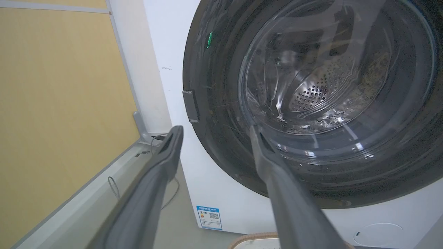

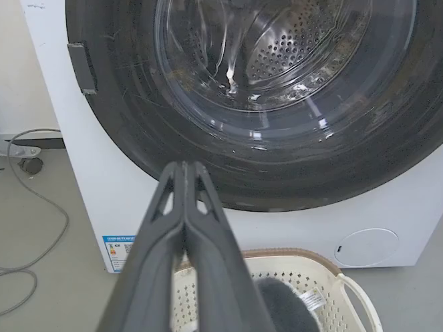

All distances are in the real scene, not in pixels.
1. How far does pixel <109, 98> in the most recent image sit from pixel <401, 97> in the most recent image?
36.8 centimeters
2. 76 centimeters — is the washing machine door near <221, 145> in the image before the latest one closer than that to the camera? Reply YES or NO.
YES
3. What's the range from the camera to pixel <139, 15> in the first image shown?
81.7 centimeters
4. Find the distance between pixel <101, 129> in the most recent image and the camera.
45.5 centimeters
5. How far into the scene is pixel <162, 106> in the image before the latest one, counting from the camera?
102.3 centimeters
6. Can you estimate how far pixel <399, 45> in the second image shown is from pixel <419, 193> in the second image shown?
26.5 centimeters
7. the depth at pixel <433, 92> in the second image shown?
40.7 centimeters
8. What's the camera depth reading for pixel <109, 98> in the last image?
40.2 centimeters
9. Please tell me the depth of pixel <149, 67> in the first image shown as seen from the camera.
92.9 centimeters
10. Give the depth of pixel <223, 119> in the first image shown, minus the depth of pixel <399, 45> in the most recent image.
-7.2 centimeters
